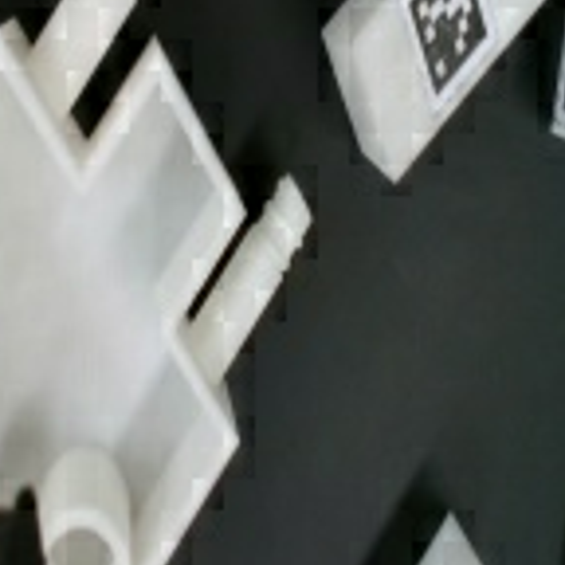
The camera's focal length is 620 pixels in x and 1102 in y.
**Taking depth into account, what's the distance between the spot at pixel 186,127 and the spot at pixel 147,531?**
Roughly 0.082 m.

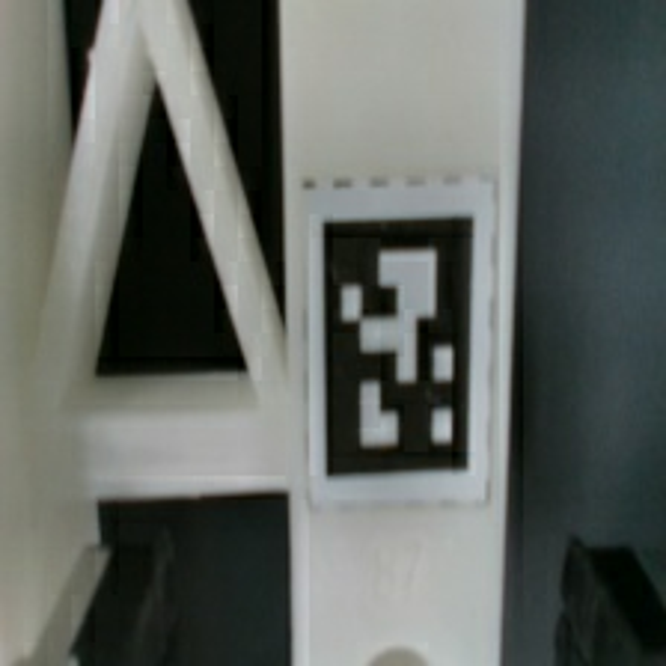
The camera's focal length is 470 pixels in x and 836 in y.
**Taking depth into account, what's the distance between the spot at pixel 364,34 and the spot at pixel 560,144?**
Roughly 0.049 m.

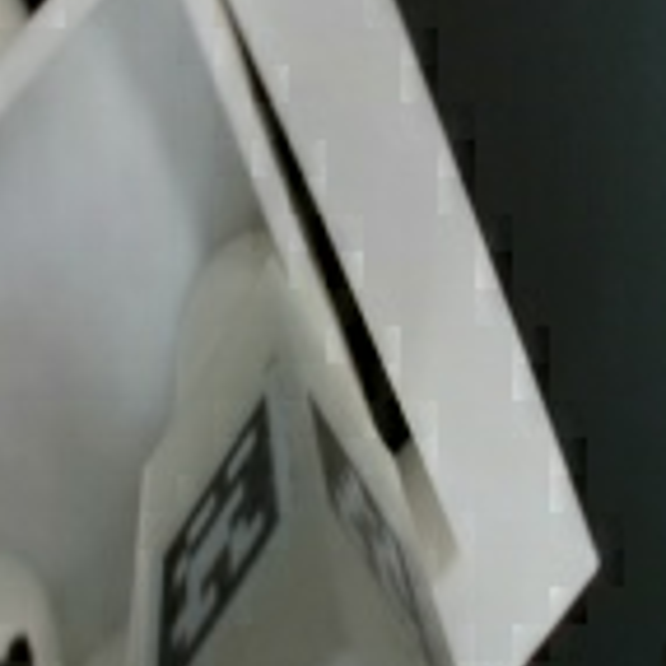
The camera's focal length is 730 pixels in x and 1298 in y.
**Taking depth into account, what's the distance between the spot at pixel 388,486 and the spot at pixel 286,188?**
Roughly 0.031 m.

